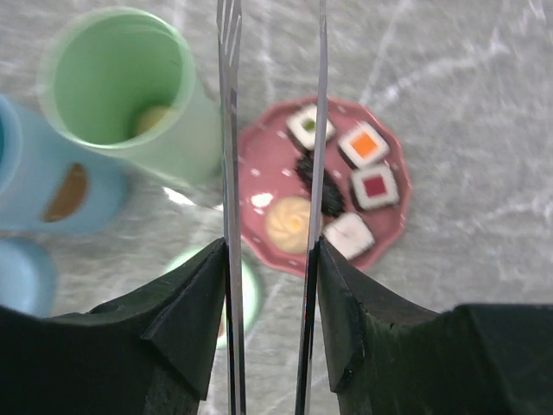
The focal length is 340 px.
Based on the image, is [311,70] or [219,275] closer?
[219,275]

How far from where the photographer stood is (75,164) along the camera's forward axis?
29.5 cm

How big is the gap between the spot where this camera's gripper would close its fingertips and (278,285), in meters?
0.23

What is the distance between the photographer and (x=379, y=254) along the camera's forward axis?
1.214 feet

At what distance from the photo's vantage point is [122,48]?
27.5 cm

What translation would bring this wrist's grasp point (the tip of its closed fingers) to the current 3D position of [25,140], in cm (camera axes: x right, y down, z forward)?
(-17.8, -6.5, 9.0)

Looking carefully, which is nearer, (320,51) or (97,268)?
(97,268)

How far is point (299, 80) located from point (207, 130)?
160mm

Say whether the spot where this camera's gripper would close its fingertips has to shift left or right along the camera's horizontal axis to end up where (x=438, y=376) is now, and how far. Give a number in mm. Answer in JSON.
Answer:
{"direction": "right", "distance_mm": 23}

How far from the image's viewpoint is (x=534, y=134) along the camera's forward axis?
0.39 m

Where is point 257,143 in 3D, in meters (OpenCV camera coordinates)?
(-0.028, -0.069, 0.377)

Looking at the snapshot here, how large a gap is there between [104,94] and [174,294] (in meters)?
0.27

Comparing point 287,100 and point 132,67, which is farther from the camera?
point 287,100

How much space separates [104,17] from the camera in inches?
9.67

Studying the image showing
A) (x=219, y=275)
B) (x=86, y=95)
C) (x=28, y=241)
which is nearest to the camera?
(x=219, y=275)

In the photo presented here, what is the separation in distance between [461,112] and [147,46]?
338 mm

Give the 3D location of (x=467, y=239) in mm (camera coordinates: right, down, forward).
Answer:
(203, 37, 370)

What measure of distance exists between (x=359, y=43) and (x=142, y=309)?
0.41 m

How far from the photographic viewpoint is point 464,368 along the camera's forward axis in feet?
0.11

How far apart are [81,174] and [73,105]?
7.1cm

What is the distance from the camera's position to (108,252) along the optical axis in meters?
0.38

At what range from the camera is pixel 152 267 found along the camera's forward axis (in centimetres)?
37.3

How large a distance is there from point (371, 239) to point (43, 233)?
0.36m

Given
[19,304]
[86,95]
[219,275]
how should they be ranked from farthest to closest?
[19,304] → [86,95] → [219,275]

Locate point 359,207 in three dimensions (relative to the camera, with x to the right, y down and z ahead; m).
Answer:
(0.079, 0.003, 0.353)

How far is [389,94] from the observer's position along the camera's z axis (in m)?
0.39

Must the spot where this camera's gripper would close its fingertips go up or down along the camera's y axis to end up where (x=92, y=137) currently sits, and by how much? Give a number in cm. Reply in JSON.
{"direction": "up", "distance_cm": 7.3}
